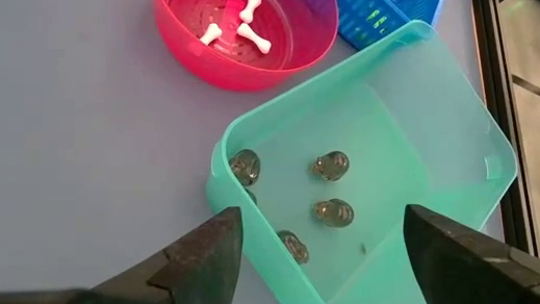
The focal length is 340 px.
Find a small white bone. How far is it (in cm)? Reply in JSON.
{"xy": [246, 32], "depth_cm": 22.8}
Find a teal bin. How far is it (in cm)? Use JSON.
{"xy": [389, 108], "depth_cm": 28.2}
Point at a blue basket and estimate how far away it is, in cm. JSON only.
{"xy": [376, 13], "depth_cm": 24.3}
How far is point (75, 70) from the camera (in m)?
0.18
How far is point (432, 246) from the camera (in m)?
0.09
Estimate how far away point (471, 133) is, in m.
0.25
